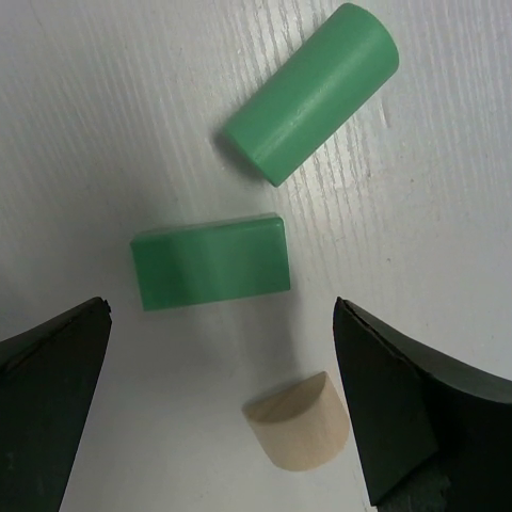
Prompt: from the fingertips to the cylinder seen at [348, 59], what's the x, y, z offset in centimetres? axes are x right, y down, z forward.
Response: (4.2, -8.2, -1.5)

